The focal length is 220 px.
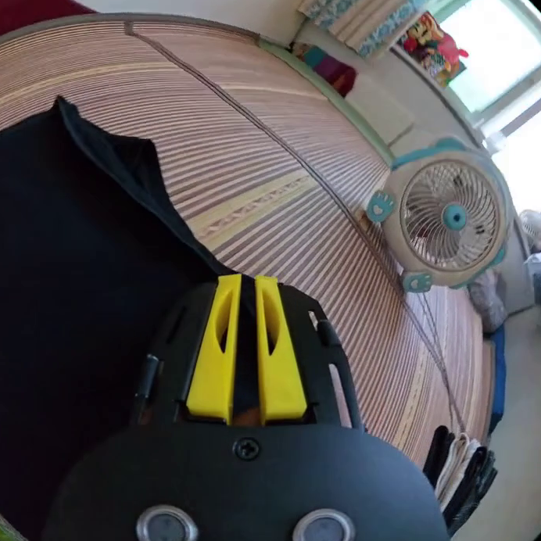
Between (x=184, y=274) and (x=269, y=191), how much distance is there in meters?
0.30

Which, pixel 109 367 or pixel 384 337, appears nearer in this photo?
pixel 109 367

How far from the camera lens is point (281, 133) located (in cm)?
67.5

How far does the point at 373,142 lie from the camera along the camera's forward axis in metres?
1.40

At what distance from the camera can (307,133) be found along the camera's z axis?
79.3 centimetres

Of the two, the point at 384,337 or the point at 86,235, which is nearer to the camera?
the point at 86,235

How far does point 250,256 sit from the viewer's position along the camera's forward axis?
400 millimetres

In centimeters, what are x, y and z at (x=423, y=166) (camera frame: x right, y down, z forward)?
(48.9, -33.0, 56.4)

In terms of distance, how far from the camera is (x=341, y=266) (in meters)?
0.54

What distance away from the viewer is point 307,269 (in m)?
0.47

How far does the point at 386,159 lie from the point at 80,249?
1793 mm

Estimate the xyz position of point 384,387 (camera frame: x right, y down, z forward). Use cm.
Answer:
(29.6, 29.1, 47.5)

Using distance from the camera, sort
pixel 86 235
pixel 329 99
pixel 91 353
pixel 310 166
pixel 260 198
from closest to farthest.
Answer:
pixel 91 353, pixel 86 235, pixel 260 198, pixel 310 166, pixel 329 99

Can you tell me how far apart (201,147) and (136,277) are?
1.157ft

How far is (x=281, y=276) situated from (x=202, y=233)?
167 millimetres

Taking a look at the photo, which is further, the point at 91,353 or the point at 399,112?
the point at 399,112

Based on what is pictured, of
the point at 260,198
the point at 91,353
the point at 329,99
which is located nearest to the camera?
the point at 91,353

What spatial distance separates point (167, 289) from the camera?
0.935 ft

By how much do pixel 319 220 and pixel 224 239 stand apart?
286mm

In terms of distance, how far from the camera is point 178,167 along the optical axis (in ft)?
1.29

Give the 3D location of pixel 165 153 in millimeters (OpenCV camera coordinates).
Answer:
(-215, -249, 392)

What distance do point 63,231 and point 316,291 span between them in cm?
46.7

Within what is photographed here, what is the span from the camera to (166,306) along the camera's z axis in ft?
0.91
